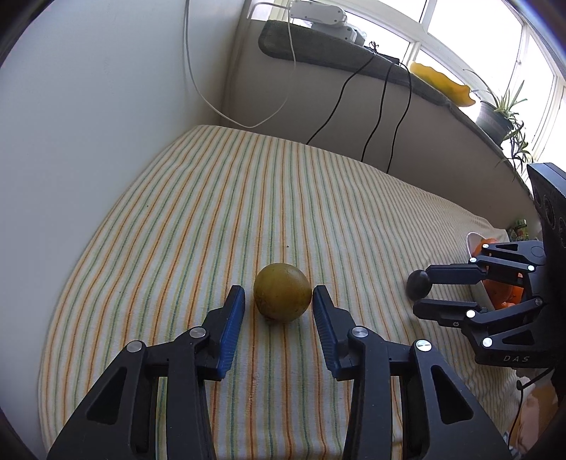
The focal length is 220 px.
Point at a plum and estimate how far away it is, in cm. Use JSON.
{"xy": [418, 283], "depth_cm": 15.2}
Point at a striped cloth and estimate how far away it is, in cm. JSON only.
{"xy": [212, 198], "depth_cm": 17.6}
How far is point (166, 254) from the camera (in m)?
0.131
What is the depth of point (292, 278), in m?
0.114
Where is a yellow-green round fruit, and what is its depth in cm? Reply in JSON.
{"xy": [282, 297], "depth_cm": 10.9}
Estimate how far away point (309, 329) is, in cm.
12.1
